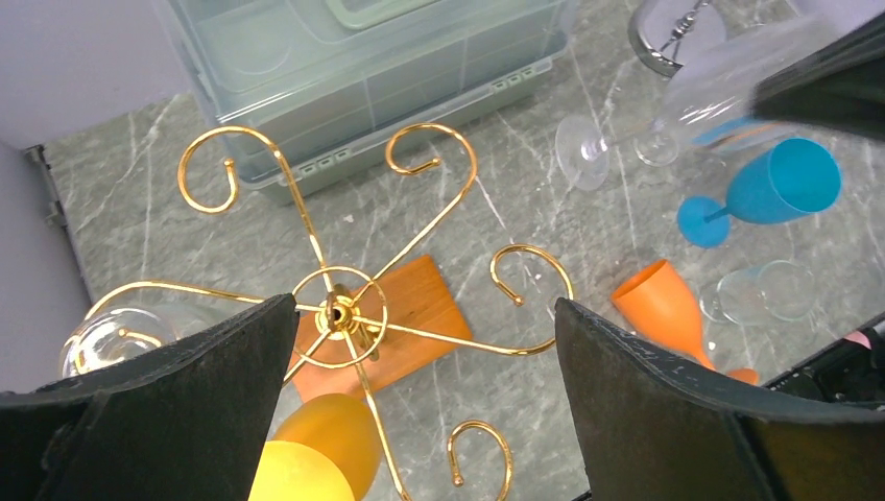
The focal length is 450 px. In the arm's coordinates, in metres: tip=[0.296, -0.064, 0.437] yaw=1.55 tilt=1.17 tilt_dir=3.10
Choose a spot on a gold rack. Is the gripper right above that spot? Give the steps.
Gold rack: at (345, 323)
Going straight down, the gripper lands at: (416, 362)
Offset right in the picture ≈ -0.041 m
Offset up in the picture ≈ 0.006 m
Picture right, in the arm's axes = (cos(yaw), sin(yaw)) = (cos(1.55), sin(1.55)) = (0.021, 1.000)
Picture up, in the arm's axes = (-sin(yaw), cos(yaw)) = (-1.000, 0.021)
Move = offset right × picture right + offset up × picture up = -0.041 × (0.021, 1.000) + 0.006 × (-1.000, 0.021) = (-0.007, -0.041) m
New position = tip + move = (0.296, -0.064) + (-0.007, -0.041) = (0.289, -0.105) m
Length of the move = √((-0.007)² + (-0.041)²) = 0.042 m
Lined up (within 0.02 m)? 0.042 ≥ 0.02, so no
